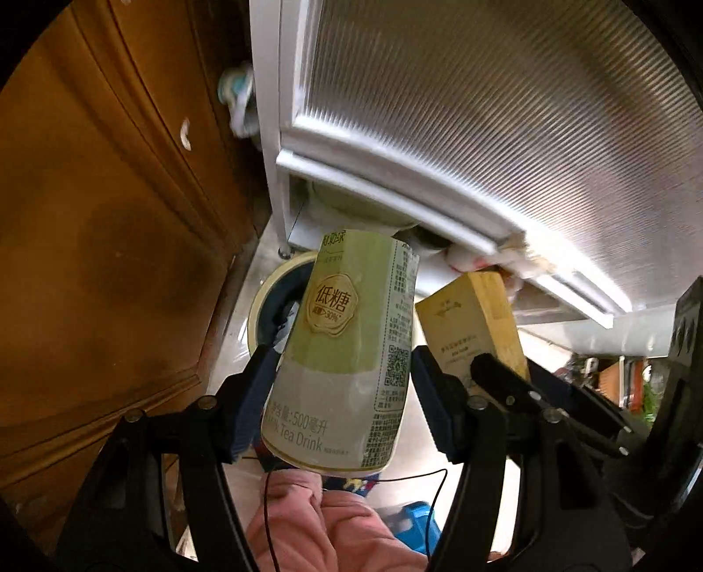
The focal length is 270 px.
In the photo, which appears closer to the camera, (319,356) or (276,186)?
(319,356)

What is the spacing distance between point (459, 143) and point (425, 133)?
23 mm

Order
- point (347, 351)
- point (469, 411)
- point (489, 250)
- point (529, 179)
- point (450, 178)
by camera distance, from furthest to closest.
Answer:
point (489, 250)
point (450, 178)
point (529, 179)
point (347, 351)
point (469, 411)

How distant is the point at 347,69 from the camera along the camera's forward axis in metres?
0.126

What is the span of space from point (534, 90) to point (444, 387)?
0.484ft

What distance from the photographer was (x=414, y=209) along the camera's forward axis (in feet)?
0.739

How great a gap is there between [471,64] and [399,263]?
4.34 inches

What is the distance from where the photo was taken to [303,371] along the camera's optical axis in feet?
0.302

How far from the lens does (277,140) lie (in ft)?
0.608

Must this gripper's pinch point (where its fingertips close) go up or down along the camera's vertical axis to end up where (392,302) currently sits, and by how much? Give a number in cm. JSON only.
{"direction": "up", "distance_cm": 2.6}

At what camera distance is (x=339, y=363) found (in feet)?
0.294

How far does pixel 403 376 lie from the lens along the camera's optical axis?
9.8 centimetres

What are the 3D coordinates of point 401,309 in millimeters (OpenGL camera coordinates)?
(21, -11, -104)

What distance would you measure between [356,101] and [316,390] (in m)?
0.167

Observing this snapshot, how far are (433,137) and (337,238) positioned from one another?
112mm

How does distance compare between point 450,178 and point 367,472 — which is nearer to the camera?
point 367,472

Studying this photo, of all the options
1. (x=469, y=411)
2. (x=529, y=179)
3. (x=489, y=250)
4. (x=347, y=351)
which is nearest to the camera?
(x=469, y=411)

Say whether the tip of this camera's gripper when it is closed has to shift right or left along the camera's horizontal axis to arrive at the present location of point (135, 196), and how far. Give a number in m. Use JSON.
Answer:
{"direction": "left", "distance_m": 0.132}

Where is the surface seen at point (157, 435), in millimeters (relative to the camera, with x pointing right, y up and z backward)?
(-58, -48, -59)

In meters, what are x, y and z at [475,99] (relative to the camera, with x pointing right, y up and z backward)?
(0.072, 0.101, -0.114)

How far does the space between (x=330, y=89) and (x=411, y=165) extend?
0.082 m

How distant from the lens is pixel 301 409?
0.086 metres

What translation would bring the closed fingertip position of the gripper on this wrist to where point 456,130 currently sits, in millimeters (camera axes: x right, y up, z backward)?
(71, 130, -14)

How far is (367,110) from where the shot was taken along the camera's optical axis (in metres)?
0.156

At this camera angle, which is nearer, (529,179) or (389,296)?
(389,296)

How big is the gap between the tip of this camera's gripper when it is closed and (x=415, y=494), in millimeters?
792

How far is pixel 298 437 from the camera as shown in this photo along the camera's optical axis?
0.270 ft
